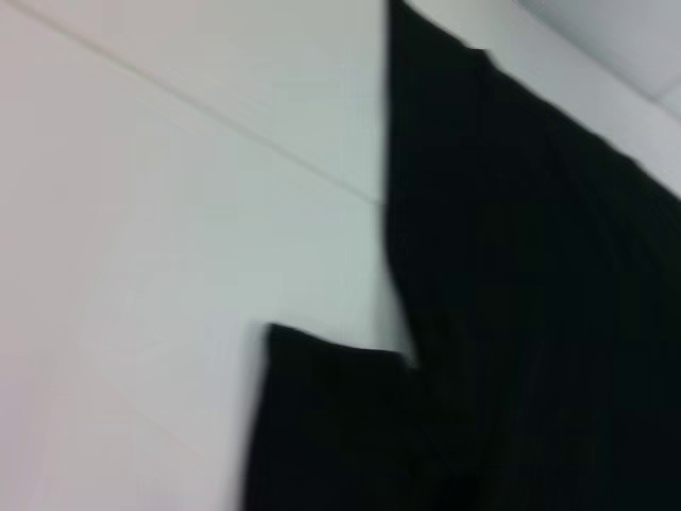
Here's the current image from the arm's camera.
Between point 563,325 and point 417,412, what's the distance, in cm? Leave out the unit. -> 16.4
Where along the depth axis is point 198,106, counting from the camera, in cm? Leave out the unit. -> 34.7
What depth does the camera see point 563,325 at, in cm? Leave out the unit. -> 42.6
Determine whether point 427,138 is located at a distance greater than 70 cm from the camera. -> No.
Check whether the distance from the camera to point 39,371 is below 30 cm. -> Yes.
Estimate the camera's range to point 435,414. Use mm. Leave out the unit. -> 312
